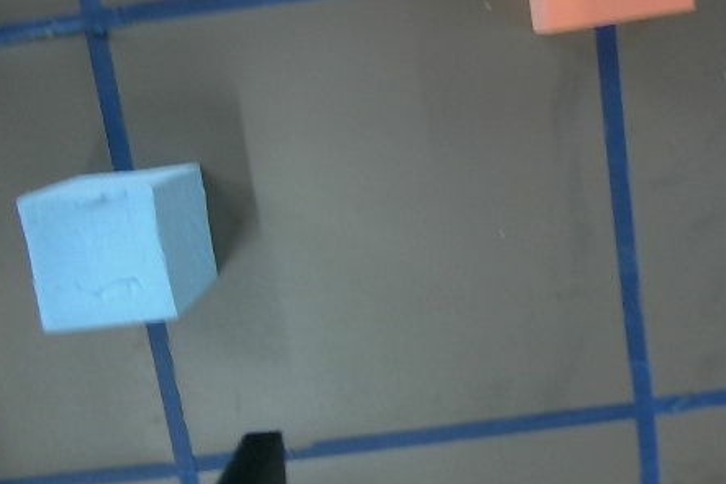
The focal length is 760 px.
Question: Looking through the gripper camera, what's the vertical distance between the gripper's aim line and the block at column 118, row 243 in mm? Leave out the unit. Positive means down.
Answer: -4

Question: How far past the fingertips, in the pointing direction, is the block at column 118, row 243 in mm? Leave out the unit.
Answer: 186

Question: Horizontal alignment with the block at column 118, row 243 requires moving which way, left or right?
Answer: left

